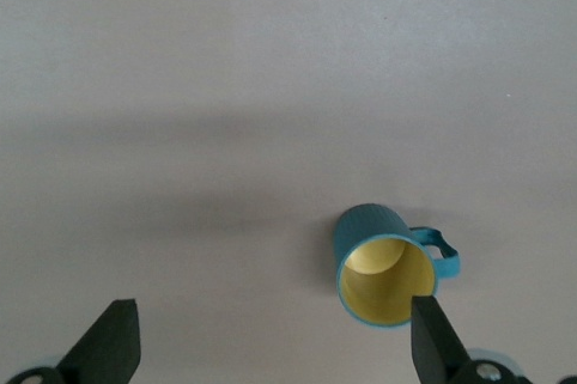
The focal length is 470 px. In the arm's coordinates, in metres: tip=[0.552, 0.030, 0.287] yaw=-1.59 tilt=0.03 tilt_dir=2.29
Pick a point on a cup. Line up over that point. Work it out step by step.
Cup: pixel (387, 266)
Where the gripper would land: (298, 157)
Offset right in the image ≈ 0.088 m
Offset up in the image ≈ -0.110 m
Image right, in the arm's axes = (cos(yaw), sin(yaw)) = (cos(-1.59), sin(-1.59)) = (-0.019, -1.000)
Image up, in the arm's axes = (-sin(yaw), cos(yaw)) = (1.000, -0.019)
Move = offset right * image right + offset up * image up = 0.088 * (-0.019, -1.000) + (-0.110) * (1.000, -0.019) = (-0.112, -0.086) m
Target = tip + move = (0.552, 0.030) + (-0.112, -0.086) = (0.440, -0.056) m
Length of the move = sqrt((-0.112)^2 + (-0.086)^2) = 0.141 m
Lined up before the move (within 0.02 m)? 0.141 >= 0.02, so no
